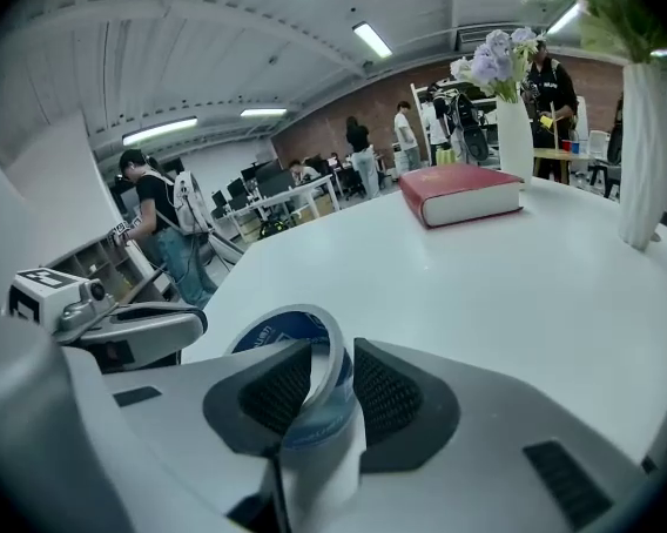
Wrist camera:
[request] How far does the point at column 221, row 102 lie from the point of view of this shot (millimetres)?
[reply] 2183 millimetres.
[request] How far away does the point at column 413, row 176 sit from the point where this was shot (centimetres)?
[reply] 37 centimetres.
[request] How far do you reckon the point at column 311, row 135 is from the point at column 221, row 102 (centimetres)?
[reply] 252 centimetres.
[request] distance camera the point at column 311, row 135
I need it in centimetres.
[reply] 411 centimetres.
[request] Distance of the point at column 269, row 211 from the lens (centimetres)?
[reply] 334 centimetres.
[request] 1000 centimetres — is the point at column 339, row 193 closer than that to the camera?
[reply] Yes.
